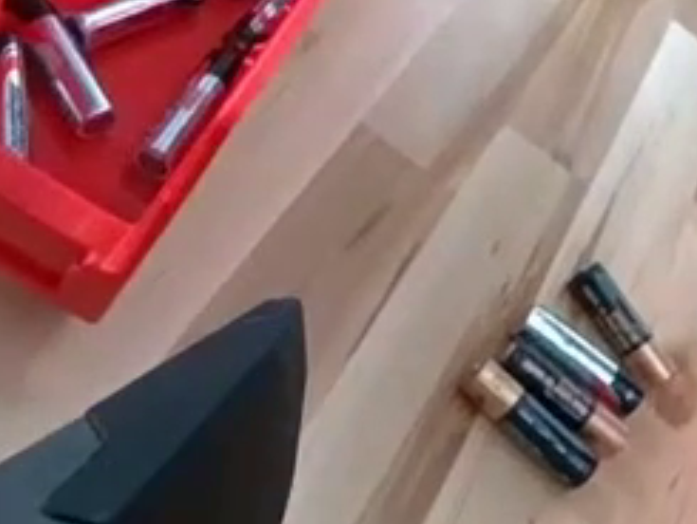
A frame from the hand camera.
Operator: Find the distance between the spot at pixel 564,155 and the camera. (Unit: cm)
Robot: 36.8 centimetres
Operator: Camera distance of the spot at pixel 371,72 in cm?
Robot: 34.6 centimetres
Operator: checking depth order, the spot at pixel 115,146 or the spot at pixel 601,66 nearer the camera?
Robot: the spot at pixel 115,146
Operator: how far away is the spot at pixel 641,294 from the camera in this shot
(Unit: cm)
Robot: 34.9 centimetres
Operator: Could you estimate how far the spot at pixel 246,189 is from the camera in cm?
Robot: 30.0 centimetres
Operator: What depth would a depth sensor at the camera report for the spot at pixel 547,215 in cm?
Robot: 34.9 centimetres
Operator: How long would a straight line from the spot at pixel 246,189 to the spot at pixel 371,72 be in cm?
Robot: 7.8 centimetres
